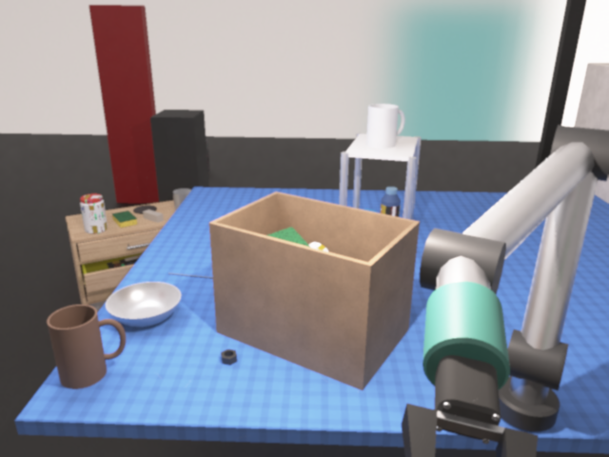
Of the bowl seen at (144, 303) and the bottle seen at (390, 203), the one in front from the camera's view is the bowl.
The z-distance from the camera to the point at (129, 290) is 1.018 m.
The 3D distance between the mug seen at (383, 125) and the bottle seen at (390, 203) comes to 0.234 m.
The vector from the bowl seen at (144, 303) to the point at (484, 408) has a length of 0.801 m.
